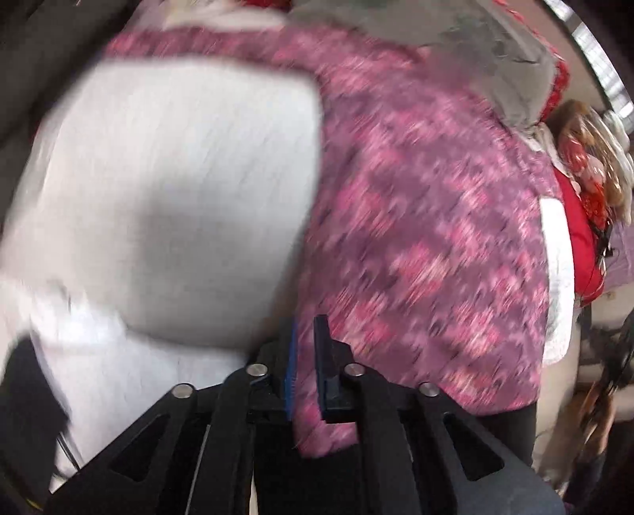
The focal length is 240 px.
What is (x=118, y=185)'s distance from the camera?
169 mm

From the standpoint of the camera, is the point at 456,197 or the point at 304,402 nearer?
the point at 304,402

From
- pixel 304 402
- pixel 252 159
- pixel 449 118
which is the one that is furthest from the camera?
pixel 449 118

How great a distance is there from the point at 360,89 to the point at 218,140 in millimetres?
188

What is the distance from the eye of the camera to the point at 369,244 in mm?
199

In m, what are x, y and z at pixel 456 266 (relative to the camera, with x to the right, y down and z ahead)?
(0.146, 0.005, 0.207)

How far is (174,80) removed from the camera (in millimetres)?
200

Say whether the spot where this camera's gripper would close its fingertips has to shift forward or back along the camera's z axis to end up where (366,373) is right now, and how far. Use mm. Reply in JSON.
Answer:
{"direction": "back", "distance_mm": 55}

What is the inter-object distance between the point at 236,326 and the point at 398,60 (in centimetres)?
47.2

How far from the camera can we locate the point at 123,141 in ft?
0.564

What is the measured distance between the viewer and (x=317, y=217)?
0.702 ft

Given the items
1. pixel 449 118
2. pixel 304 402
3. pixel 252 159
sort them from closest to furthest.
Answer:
pixel 304 402 < pixel 252 159 < pixel 449 118

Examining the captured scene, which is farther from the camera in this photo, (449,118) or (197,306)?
(449,118)

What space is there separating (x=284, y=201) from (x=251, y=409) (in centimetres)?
17.2

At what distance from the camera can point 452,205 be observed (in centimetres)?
22.6

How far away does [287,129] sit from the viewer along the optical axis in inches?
8.44

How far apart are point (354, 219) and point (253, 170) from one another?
3.88 inches

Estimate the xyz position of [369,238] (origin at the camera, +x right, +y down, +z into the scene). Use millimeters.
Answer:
(52, -19, 200)

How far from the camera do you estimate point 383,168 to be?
0.216 m

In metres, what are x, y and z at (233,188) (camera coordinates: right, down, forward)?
(-0.064, -0.062, 0.197)

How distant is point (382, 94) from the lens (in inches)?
9.96

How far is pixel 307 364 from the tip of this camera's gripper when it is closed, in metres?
0.044

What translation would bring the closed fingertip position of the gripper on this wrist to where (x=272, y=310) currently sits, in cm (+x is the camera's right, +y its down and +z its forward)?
(-3.3, 1.2, 9.4)

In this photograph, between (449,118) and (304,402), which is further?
(449,118)

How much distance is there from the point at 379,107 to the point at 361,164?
106mm

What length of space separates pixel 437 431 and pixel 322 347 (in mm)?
58

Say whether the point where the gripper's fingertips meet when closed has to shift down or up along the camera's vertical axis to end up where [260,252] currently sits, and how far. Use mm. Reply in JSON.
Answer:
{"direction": "up", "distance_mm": 42}
